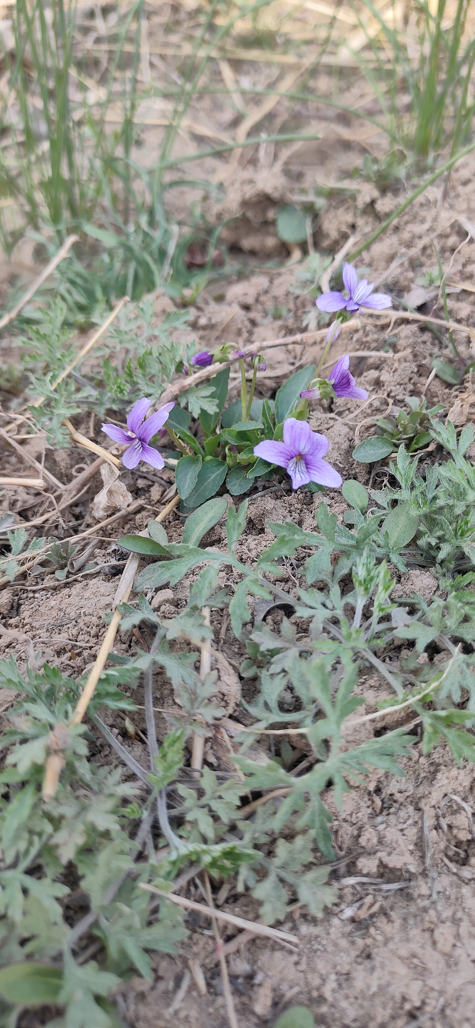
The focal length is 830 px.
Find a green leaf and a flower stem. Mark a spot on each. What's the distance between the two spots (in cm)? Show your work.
Green leaf: pixel (219, 399), depth ~ 21.2 cm
Flower stem: pixel (252, 388), depth ~ 19.6 cm
Offset in the image plane ~ 0.8 cm
Depth offset = 21.2 - 19.6 = 1.6 cm
Distance = sqrt(offset in the image plane**2 + depth offset**2) = sqrt(0.8**2 + 1.6**2) = 1.8 cm
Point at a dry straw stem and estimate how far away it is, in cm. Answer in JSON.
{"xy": [101, 656], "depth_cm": 17.0}
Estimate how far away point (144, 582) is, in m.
0.18
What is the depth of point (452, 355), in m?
0.22
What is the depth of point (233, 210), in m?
0.28
